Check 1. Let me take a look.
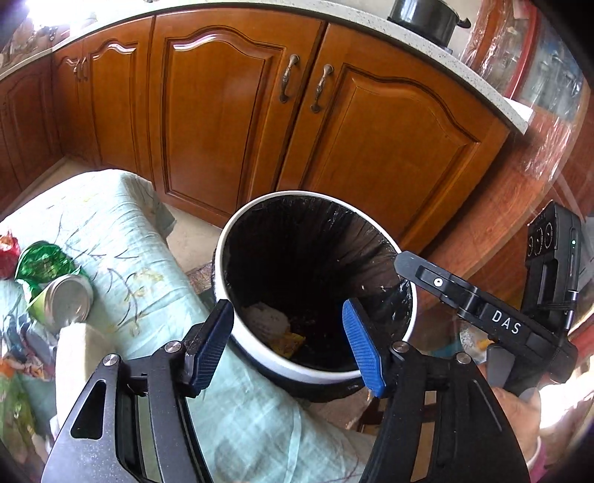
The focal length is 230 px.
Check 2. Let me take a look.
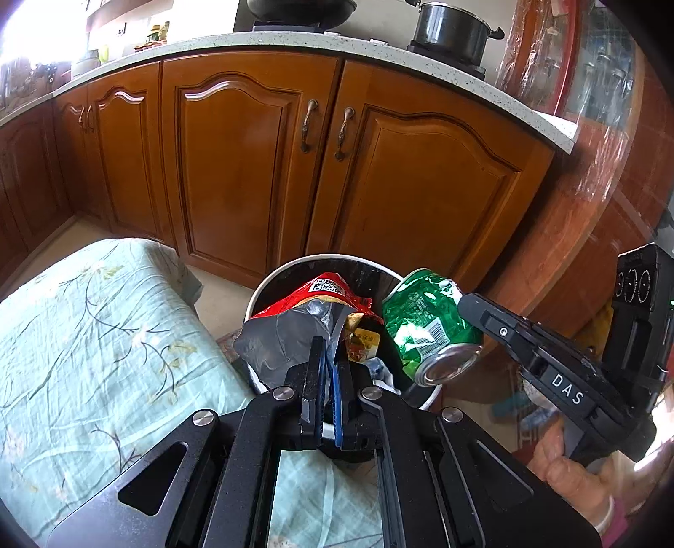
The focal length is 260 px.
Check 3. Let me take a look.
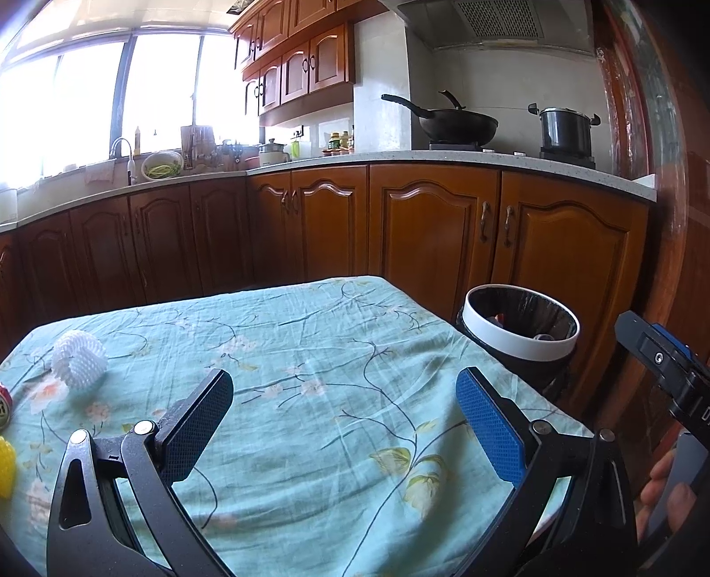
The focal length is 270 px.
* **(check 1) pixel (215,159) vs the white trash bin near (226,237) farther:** pixel (215,159)
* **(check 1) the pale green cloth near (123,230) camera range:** 7.5 in
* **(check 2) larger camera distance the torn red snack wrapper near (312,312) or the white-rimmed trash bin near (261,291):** the white-rimmed trash bin
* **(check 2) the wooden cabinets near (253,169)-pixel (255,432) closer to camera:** pixel (255,432)
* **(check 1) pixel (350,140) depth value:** 17.4 in
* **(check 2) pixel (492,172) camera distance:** 15.7 in
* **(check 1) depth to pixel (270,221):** 10.0 in
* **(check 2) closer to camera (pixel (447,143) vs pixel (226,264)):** pixel (447,143)
